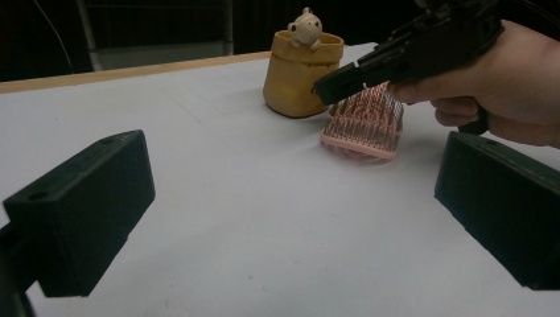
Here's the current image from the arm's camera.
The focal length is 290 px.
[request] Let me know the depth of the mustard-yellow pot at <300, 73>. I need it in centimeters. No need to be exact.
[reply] about 29 centimeters
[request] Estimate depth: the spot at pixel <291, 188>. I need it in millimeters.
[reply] about 217 millimeters
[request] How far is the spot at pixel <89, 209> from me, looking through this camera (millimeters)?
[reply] about 61 millimeters
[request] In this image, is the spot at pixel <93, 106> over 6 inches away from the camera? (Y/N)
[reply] Y
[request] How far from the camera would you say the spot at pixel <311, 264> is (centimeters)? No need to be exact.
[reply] about 16 centimeters
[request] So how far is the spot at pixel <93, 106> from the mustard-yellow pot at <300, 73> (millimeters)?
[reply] about 215 millimeters
